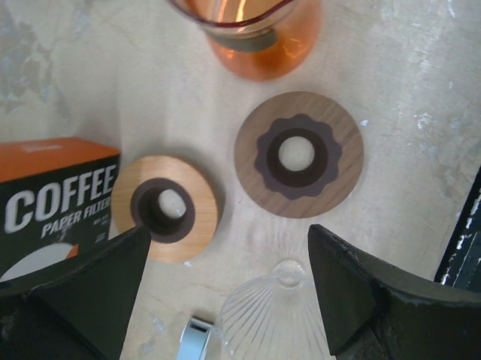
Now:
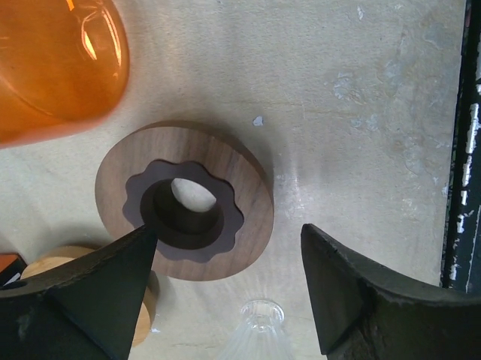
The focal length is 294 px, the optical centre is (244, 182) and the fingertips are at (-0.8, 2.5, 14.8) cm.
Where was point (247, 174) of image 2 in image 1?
[356, 145]
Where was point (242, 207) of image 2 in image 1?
[341, 167]
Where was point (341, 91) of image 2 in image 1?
[421, 124]
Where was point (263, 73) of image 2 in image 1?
[381, 95]
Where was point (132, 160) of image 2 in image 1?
[287, 108]
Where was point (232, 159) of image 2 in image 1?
[352, 132]
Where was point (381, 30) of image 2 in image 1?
[457, 99]
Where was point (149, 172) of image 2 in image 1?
[291, 120]
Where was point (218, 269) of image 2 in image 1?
[297, 209]
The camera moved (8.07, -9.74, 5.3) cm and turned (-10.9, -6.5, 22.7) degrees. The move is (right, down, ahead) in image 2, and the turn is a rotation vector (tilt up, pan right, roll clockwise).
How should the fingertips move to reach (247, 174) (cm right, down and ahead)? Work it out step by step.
In image 1: (356, 145)
Lens distortion: small
With the camera's turn undone = (356, 145) rotated by (10.9, 6.5, -22.7) degrees = (366, 31)
Disparity in y = 31 - 174 = -143 px
Pixels from centre = 31 - 182 = -151 px
Depth = (focal length * move down - pixels from centre * move ahead) / disparity = (294 * (-9.74) - (-151) * 5.3) / (-143) = (-2863.56 - (-800.3)) / (-143) = -2063.26 / (-143) = 14.4 cm
Right of the camera = (x - centre x) * depth / focal length = (247 - 244) * 14.4 / 294 = 0.1 cm
Down from the camera = (y - centre y) * depth / focal length = (174 - 182) * 14.4 / 294 = -0.4 cm
From the fingertips = (right, down, depth) - fingertips = (0.1, -0.4, 14.4) - (-0.8, 2.5, 14.8) = (0.9, -2.9, -0.4) cm
Between the fingers? no
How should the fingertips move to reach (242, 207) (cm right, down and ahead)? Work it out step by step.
In image 1: (341, 167)
Lens distortion: small
With the camera's turn undone = (341, 167) rotated by (10.9, 6.5, -22.7) degrees = (357, 62)
Disparity in y = 62 - 207 = -145 px
Pixels from centre = 62 - 182 = -120 px
Depth = (focal length * move down - pixels from centre * move ahead) / disparity = (294 * (-9.74) - (-120) * 5.3) / (-145) = (-2863.56 - (-636)) / (-145) = -2227.56 / (-145) = 15.4 cm
Right of the camera = (x - centre x) * depth / focal length = (242 - 244) * 15.4 / 294 = -0.1 cm
Down from the camera = (y - centre y) * depth / focal length = (207 - 182) * 15.4 / 294 = 1.3 cm
From the fingertips = (right, down, depth) - fingertips = (-0.1, 1.3, 15.4) - (-0.8, 2.5, 14.8) = (0.7, -1.2, 0.6) cm
Between the fingers? maybe
